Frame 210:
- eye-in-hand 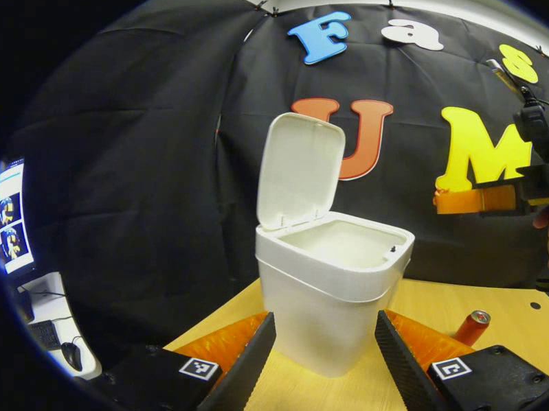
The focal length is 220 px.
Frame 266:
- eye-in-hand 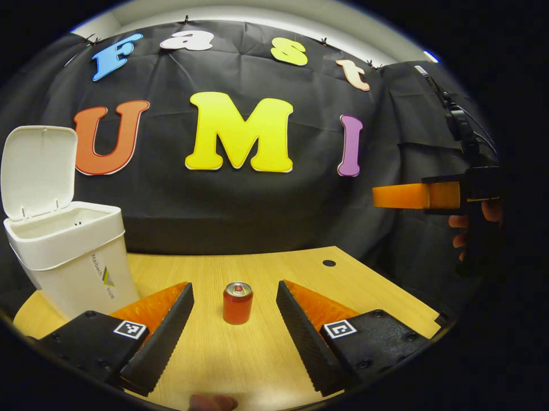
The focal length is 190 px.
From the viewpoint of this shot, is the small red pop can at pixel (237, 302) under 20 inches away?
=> yes
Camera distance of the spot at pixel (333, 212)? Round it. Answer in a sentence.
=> The distance from the camera to the spot at pixel (333, 212) is 28 inches.
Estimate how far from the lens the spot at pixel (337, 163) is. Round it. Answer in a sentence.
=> The distance from the camera to the spot at pixel (337, 163) is 26 inches.
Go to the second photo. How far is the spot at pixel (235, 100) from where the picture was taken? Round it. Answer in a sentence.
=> The distance from the camera to the spot at pixel (235, 100) is 19 inches.
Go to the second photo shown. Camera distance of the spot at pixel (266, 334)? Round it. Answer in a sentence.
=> Looking through the camera, the spot at pixel (266, 334) is about 12 inches away.
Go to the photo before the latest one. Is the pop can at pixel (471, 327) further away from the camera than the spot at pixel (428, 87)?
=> no
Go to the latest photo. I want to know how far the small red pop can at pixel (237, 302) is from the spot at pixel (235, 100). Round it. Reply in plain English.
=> Straight-line distance, the small red pop can at pixel (237, 302) to the spot at pixel (235, 100): 24 inches.
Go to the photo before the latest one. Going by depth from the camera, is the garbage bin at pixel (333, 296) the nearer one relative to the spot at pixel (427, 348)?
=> no
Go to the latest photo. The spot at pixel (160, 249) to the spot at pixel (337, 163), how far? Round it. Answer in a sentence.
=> As the crow flies, the spot at pixel (160, 249) to the spot at pixel (337, 163) is 29 inches.
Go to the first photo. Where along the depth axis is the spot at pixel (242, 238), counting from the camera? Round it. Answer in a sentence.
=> The depth at the spot at pixel (242, 238) is 32 inches.
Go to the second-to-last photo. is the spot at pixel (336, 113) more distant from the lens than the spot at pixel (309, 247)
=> yes
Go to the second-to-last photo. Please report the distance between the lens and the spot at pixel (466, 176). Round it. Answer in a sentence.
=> From the lens, the spot at pixel (466, 176) is about 17 inches away.
